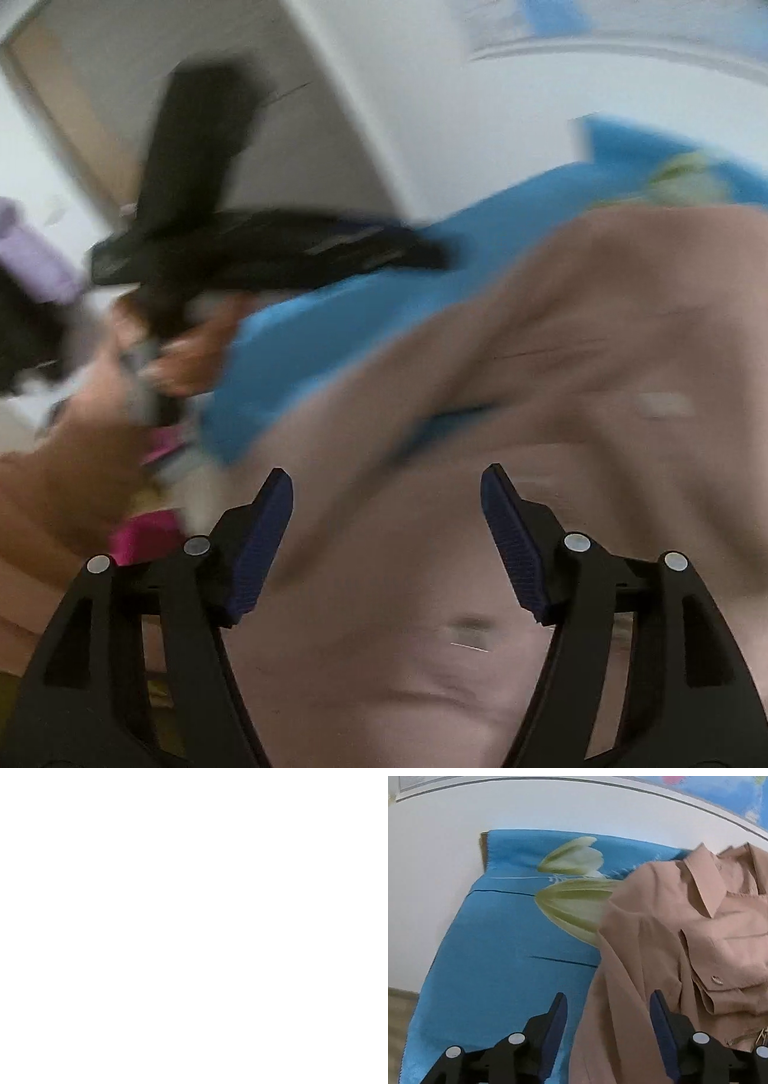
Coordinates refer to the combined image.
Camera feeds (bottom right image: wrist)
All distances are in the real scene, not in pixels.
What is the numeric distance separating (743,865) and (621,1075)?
42.2 centimetres

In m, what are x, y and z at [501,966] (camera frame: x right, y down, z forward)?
(-0.070, 0.031, 0.192)

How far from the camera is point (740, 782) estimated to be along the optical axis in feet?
0.845

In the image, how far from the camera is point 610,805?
0.320 metres

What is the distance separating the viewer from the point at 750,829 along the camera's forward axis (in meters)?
0.320

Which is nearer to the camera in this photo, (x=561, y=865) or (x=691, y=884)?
(x=691, y=884)

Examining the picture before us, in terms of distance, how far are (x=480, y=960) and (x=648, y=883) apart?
0.723 feet

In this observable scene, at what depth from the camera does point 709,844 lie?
353mm

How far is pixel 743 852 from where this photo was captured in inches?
13.01

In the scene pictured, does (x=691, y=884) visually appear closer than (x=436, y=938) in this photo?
Yes

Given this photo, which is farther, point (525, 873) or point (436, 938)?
point (436, 938)

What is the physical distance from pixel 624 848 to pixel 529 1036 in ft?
1.109

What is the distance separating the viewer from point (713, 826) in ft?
1.075

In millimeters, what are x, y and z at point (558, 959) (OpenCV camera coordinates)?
(-19, 28, 205)

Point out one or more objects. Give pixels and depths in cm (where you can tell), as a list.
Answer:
- cloth (492,953): 20.1 cm
- jacket (714,946)

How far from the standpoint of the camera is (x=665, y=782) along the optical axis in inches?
11.22

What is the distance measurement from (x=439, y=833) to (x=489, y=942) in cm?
28.6

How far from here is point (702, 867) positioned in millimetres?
306
